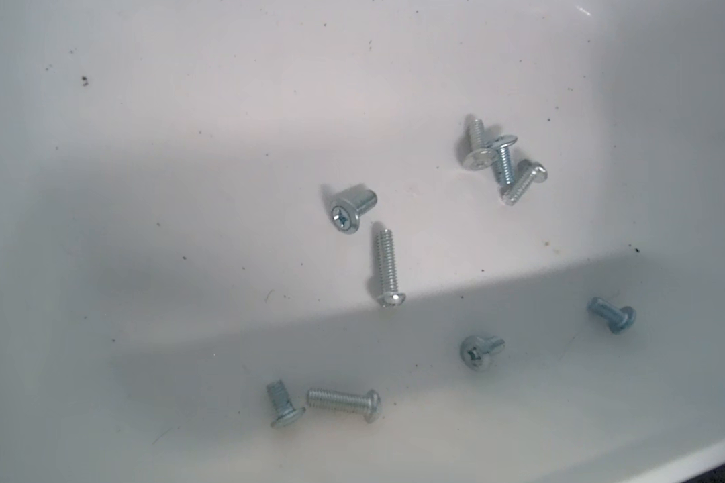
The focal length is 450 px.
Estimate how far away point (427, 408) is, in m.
0.152
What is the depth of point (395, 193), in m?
0.153
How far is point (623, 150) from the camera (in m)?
0.185
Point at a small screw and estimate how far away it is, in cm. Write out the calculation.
Position in the image: (332, 400)
Edges: (308, 404), (380, 406)
Size in pixels = √((380 − 308)² + (406 − 404)²) = 72 px
Real size ≈ 2.3 cm
Distance from the camera = focal length × real size / size in pixels = 450 × 2.3 / 72 = 14.4 cm
